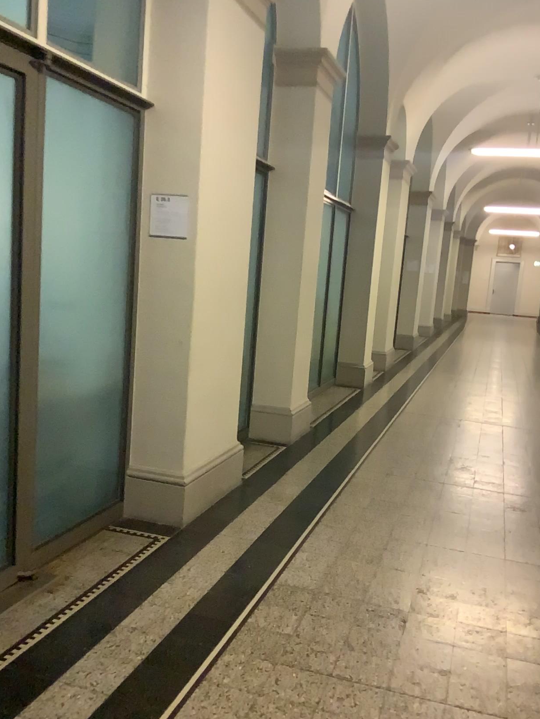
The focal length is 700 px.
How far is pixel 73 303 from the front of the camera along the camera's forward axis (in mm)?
3236

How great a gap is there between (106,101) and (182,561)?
220cm

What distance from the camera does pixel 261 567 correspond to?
3.34 m

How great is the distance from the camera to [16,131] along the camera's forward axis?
271cm

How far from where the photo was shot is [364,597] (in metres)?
3.09

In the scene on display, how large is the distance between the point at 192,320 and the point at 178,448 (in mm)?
705

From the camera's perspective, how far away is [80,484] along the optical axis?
11.4 feet

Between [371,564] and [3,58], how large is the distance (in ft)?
8.88

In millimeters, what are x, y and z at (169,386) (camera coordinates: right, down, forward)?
(-546, 143, 3821)

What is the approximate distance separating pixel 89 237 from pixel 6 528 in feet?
4.45

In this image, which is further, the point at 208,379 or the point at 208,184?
the point at 208,379

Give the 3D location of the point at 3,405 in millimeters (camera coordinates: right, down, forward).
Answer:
(-1064, 185, 2838)

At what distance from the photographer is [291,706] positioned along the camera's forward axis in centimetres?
229

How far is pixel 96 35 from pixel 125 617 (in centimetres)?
262

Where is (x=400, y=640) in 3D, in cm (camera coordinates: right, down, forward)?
(51, 110, 275)

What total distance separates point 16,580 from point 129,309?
4.86 ft

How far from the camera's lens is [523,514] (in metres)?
4.27

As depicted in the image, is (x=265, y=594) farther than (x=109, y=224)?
No

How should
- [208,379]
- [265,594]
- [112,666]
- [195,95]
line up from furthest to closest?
[208,379] → [195,95] → [265,594] → [112,666]

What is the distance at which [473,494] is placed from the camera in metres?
4.57

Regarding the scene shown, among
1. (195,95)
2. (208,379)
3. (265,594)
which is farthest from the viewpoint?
(208,379)

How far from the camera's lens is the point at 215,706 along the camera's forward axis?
226cm
